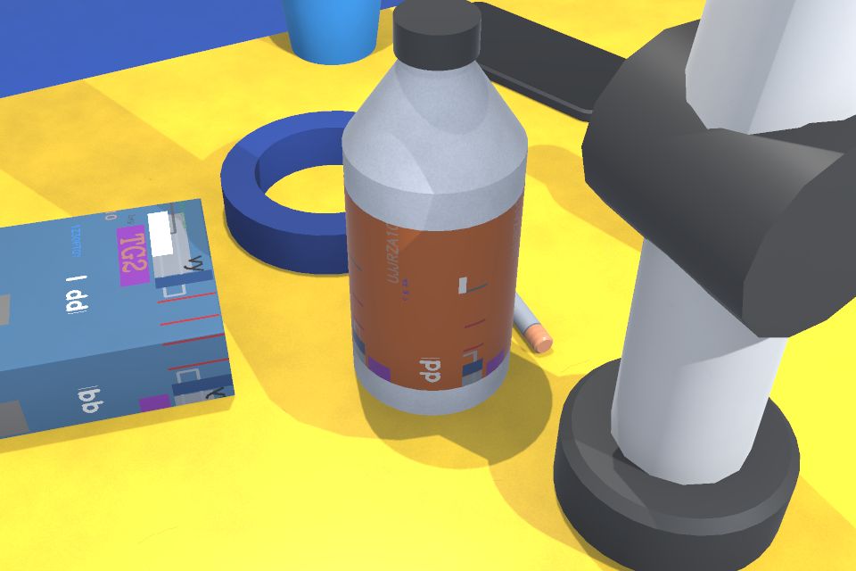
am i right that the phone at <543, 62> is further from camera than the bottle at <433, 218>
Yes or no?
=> yes
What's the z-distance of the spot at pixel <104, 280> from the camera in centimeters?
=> 43.2 centimetres
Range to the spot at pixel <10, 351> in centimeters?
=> 39.9 centimetres
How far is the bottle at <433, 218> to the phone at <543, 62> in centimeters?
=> 30.7 centimetres
